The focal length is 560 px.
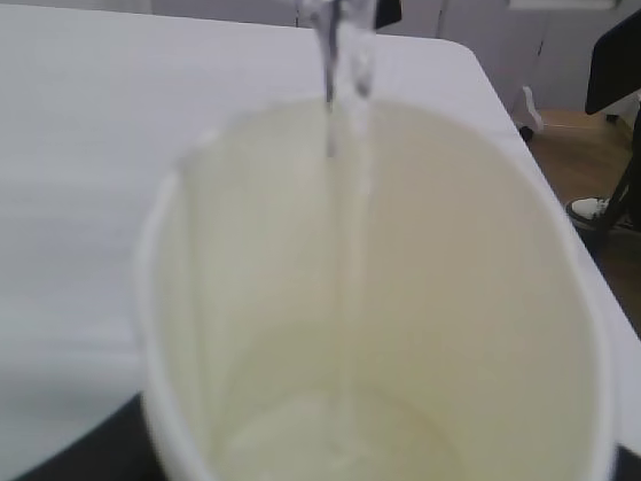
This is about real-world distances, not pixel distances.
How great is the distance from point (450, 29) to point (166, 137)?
1564mm

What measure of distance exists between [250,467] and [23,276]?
0.439 feet

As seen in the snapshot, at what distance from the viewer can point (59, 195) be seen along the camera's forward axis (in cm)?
26.9

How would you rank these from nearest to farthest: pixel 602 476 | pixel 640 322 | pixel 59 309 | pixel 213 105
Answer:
1. pixel 602 476
2. pixel 59 309
3. pixel 213 105
4. pixel 640 322

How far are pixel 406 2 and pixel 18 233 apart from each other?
158.1cm

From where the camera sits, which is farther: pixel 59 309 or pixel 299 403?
pixel 59 309

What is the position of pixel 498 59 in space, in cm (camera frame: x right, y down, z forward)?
(56.6, -57.7, 178.5)

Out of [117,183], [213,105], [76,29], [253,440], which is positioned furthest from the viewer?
[76,29]

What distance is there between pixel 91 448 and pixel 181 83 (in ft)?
1.09

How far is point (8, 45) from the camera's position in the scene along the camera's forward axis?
1.326 feet

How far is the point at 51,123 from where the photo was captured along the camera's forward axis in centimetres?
32.2

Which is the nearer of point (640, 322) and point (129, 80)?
point (129, 80)

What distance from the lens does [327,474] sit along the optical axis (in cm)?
14.9

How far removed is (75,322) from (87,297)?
13 mm

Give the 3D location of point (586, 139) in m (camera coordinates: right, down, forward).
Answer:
(0.919, -0.349, 1.941)

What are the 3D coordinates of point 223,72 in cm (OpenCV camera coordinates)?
(-6.8, -11.7, 39.5)

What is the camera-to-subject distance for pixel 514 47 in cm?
176.8

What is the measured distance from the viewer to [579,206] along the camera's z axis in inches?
59.06

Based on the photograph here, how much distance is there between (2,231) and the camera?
0.806 feet

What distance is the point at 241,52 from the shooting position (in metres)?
0.43

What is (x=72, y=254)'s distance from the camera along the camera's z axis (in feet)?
0.78

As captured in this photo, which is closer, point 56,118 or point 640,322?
point 56,118

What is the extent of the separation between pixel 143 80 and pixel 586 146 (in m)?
1.85
